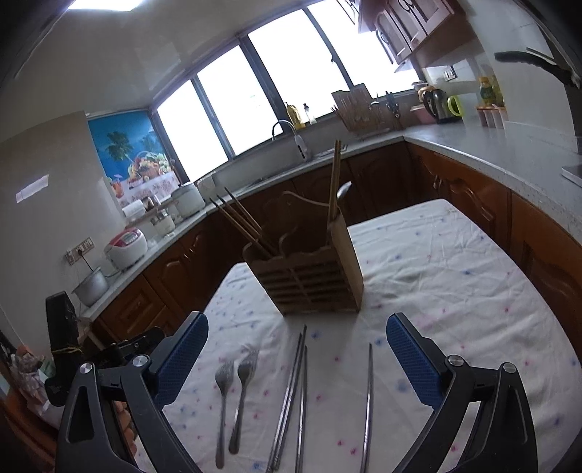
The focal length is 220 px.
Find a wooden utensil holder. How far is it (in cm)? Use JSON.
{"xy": [316, 273], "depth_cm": 27.7}
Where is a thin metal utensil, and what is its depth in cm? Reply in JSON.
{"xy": [247, 366], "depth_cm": 27.9}
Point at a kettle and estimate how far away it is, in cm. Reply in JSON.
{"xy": [433, 99], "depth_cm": 83.9}
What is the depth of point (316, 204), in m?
0.292
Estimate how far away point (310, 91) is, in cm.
140.7
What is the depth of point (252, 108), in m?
1.567
